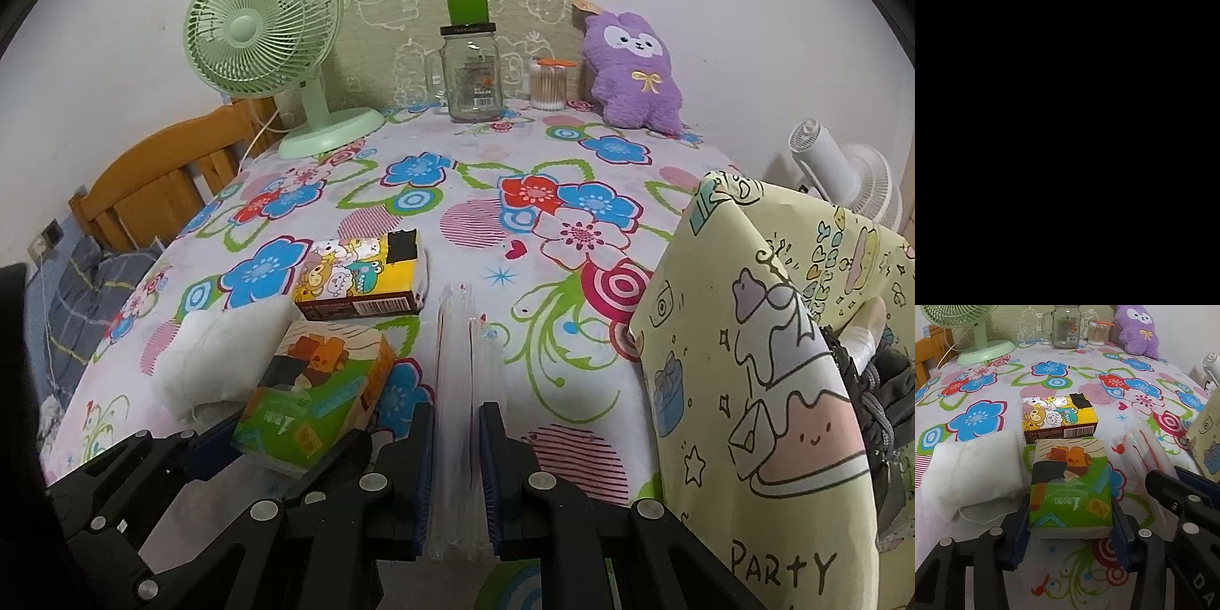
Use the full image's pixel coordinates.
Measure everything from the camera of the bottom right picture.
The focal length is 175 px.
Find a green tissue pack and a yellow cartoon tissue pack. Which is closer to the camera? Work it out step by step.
Green tissue pack: at (1070, 482), depth ≈ 11.0 cm
Yellow cartoon tissue pack: at (1058, 417), depth ≈ 16.4 cm
Depths: 11.0 < 16.4
Closer: green tissue pack
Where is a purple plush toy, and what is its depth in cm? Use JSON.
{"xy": [1138, 329], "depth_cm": 38.3}
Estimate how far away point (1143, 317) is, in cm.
37.8
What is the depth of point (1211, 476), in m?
0.137
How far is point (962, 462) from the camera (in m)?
0.122
